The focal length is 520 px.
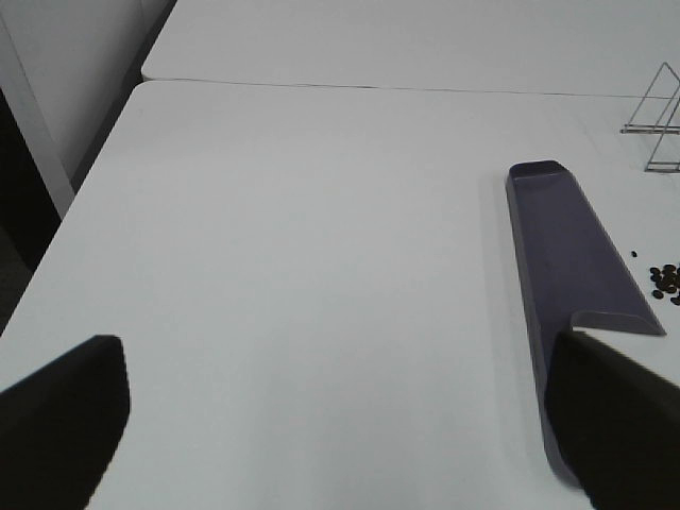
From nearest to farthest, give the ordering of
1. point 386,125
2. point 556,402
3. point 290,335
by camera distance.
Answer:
1. point 556,402
2. point 290,335
3. point 386,125

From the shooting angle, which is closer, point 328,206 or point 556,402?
point 556,402

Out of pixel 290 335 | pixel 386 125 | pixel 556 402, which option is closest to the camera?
pixel 556 402

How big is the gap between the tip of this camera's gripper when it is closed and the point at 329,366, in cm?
28.6

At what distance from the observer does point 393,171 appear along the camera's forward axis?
54.6cm

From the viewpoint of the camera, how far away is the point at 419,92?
2.106ft

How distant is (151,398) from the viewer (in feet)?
1.239

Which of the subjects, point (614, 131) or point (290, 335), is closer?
point (290, 335)

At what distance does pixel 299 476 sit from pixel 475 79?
1.696 ft

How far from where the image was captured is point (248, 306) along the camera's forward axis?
0.432 m

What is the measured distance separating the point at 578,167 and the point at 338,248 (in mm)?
281

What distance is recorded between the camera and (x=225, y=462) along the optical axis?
350 millimetres

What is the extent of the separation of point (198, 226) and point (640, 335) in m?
0.388

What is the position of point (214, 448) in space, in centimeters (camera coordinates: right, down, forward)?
(-8.3, 14.6, 35.6)

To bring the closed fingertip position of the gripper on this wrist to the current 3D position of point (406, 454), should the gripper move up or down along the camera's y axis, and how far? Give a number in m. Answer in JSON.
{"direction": "down", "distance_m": 0.119}

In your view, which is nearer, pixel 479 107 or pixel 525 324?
pixel 525 324

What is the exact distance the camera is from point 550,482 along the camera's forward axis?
1.143 feet

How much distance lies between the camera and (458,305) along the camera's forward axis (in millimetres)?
439

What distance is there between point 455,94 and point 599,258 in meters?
0.274

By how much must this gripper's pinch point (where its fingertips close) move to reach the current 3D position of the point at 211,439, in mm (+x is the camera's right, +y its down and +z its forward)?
(-86, 110, 239)

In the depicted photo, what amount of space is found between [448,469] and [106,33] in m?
0.634

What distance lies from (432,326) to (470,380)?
0.167 feet

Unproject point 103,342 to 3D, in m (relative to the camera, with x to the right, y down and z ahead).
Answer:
(-0.049, 0.023, 0.110)

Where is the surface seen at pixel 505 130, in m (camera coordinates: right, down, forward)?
(0.190, -0.115, 0.598)

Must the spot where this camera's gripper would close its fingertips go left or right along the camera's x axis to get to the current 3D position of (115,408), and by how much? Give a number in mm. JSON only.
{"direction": "left", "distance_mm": 48}

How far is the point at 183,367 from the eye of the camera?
0.394 meters

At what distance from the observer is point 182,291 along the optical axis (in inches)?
17.30
